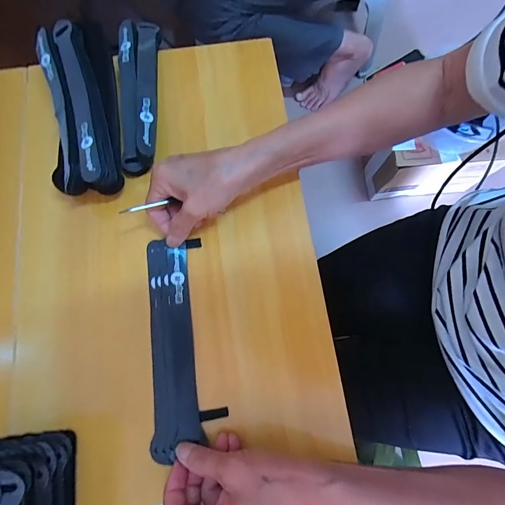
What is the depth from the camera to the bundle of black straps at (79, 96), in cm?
34.1
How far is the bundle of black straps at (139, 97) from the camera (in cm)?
35.4
